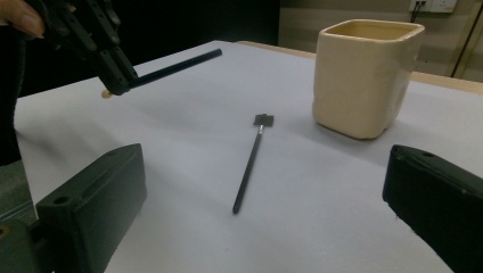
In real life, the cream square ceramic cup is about 14 cm long.
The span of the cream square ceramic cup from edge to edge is 9 cm.
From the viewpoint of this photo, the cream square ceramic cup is 22 cm away.
